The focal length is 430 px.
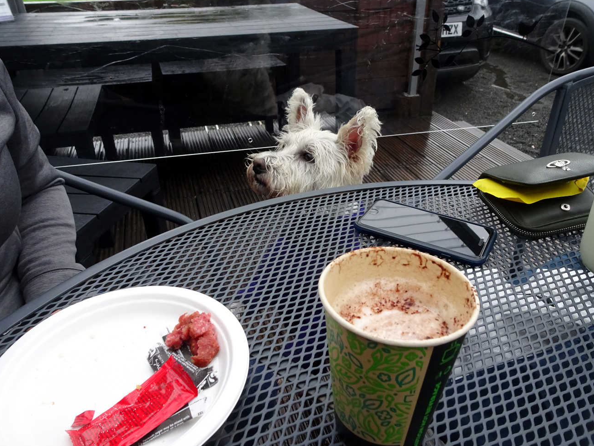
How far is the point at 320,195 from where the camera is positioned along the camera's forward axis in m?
1.11

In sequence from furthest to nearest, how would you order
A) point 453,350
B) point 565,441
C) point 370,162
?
point 370,162 → point 565,441 → point 453,350

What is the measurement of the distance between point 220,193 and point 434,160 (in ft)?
5.25

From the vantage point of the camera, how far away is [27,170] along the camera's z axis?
1.18 metres

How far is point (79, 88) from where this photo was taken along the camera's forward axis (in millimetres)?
2731

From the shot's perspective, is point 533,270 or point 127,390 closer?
point 127,390

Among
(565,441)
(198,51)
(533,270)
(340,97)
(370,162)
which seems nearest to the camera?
(565,441)

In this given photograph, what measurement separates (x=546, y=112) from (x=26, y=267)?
4.06m

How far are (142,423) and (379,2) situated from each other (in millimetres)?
3163

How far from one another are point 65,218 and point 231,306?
27.5 inches

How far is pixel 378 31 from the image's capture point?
311 cm

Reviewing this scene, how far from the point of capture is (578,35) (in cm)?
385

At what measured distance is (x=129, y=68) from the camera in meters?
2.70

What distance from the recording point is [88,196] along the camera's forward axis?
1889mm

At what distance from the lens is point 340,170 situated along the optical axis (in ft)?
7.33

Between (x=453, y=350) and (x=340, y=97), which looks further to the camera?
(x=340, y=97)

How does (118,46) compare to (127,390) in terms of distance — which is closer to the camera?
(127,390)

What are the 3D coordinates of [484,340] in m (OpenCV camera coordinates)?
(0.30, 0.19, 0.69)

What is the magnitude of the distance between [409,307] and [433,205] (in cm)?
59

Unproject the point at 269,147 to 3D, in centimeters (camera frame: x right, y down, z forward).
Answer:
(-21, -59, 333)

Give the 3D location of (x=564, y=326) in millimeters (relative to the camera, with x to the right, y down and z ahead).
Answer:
(440, 169, 703)

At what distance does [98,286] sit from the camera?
2.74 feet

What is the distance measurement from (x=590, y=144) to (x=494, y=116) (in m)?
2.19
